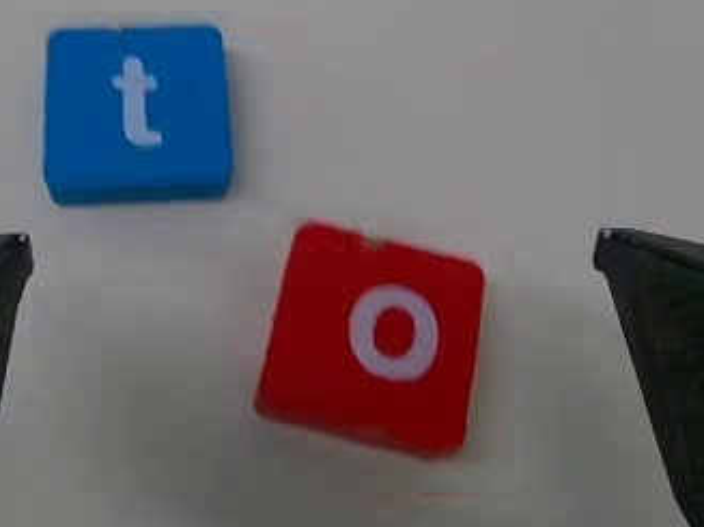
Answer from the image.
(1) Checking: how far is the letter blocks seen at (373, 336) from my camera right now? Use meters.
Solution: ~0.129 m
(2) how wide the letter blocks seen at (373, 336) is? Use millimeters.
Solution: ~31 mm
